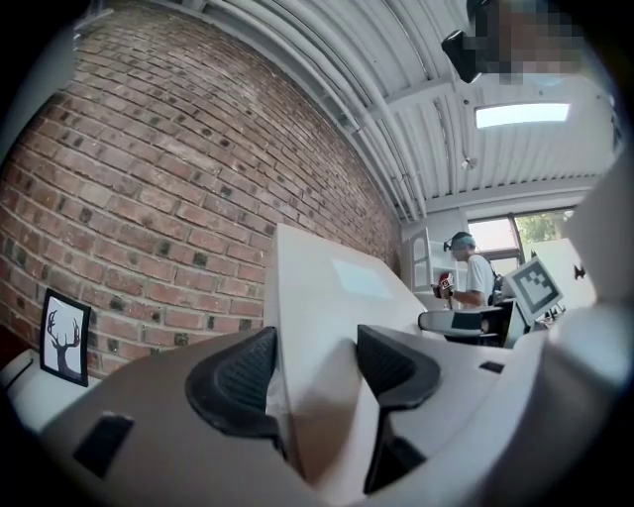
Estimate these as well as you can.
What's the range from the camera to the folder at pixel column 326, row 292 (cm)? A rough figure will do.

12

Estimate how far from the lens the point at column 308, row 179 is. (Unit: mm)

762

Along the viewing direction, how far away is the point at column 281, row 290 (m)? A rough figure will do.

0.11

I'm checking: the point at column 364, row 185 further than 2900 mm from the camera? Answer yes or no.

no

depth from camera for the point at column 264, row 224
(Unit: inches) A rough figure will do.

22

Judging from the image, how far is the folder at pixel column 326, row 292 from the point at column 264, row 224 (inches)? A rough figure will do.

20

